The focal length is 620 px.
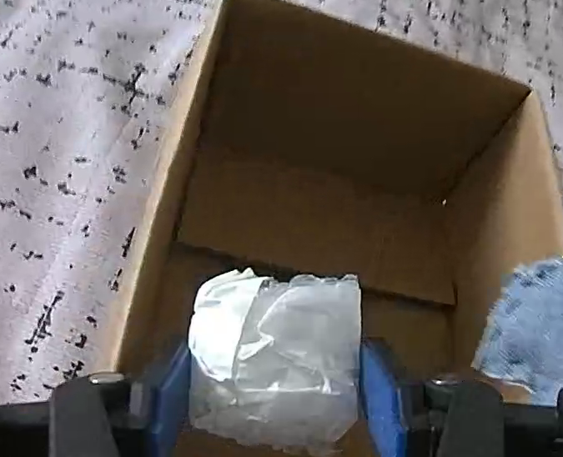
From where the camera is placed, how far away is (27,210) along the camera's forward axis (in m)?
0.274

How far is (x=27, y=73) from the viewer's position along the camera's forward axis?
1.045 feet

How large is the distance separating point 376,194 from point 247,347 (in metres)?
0.203

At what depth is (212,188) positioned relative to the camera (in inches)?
11.83

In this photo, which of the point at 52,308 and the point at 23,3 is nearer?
the point at 52,308

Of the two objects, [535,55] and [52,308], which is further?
[535,55]

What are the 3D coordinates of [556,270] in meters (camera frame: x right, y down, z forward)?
(0.079, 0.013, 0.165)

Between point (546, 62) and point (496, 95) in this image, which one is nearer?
point (496, 95)

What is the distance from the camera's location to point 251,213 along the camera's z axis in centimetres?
30.0

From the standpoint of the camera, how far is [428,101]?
0.922 ft

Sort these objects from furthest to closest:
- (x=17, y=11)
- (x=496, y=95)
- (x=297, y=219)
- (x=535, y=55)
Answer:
(x=535, y=55) > (x=17, y=11) > (x=297, y=219) > (x=496, y=95)

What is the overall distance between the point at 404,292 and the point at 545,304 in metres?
0.138

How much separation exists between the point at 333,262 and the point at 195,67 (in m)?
0.122

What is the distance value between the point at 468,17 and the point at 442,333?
0.283m

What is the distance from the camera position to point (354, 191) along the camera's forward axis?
324mm

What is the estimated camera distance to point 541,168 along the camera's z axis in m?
0.247

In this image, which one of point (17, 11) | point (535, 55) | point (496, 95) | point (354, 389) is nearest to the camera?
point (354, 389)

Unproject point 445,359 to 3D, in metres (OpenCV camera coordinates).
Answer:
(0.079, 0.064, 0.289)

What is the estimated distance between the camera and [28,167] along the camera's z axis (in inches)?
11.27

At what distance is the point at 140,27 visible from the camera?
1.189ft

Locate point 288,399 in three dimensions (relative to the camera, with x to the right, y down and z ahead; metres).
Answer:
(0.001, 0.037, 0.132)

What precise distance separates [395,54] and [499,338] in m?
0.145

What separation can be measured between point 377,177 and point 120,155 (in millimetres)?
133
